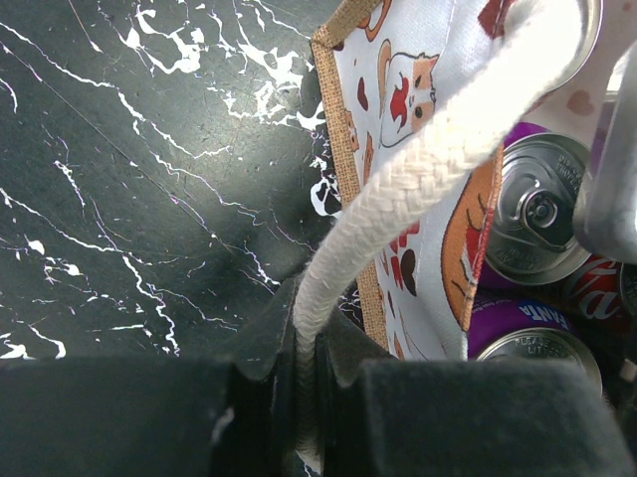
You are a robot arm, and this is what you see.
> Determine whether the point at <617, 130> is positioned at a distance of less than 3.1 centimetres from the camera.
No
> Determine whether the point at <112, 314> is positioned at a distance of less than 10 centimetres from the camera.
No
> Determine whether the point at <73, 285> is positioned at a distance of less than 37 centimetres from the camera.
Yes
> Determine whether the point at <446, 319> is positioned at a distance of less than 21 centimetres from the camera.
Yes
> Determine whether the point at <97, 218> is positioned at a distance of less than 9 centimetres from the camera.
No
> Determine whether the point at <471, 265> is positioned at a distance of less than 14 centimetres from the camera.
Yes
